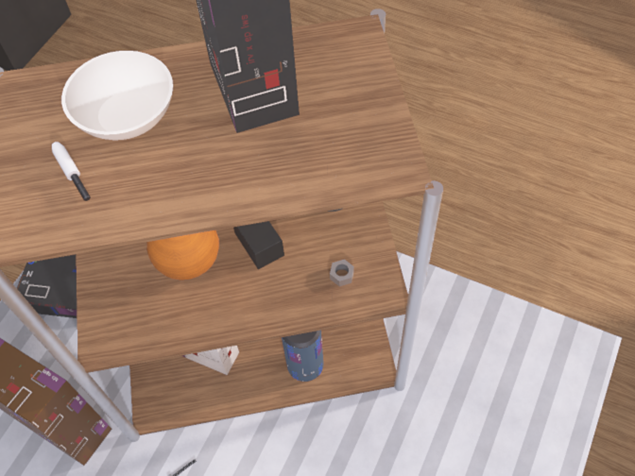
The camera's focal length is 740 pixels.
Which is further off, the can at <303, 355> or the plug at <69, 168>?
The can.
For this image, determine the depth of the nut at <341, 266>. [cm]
Approximately 86.7 centimeters.
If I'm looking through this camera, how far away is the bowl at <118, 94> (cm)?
Approximately 69.5 centimeters.
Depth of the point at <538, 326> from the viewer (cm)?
Approximately 109.8 centimeters.
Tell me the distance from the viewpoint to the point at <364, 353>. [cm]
Approximately 107.9 centimeters.
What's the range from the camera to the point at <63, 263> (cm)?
Approximately 114.3 centimeters.
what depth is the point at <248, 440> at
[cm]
Approximately 102.6 centimeters.
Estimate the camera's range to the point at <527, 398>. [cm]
Approximately 104.2 centimeters.
